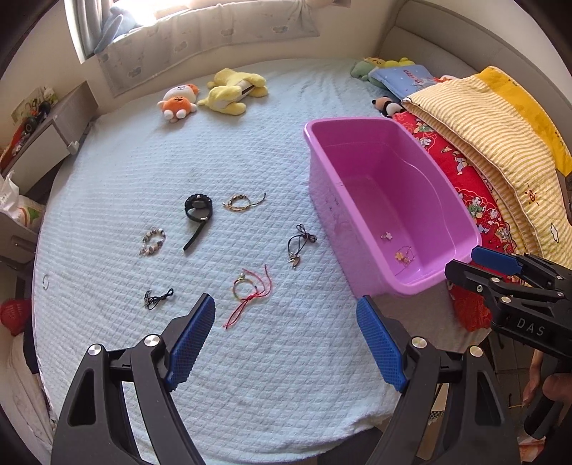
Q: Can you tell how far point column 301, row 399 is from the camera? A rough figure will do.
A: The camera is 0.33 m from point column 301, row 399.
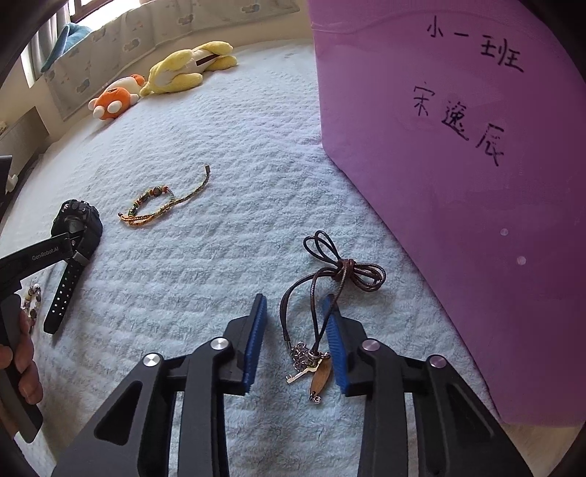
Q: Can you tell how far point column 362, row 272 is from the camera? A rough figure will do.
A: The camera is 0.13 m from point column 362, row 272.
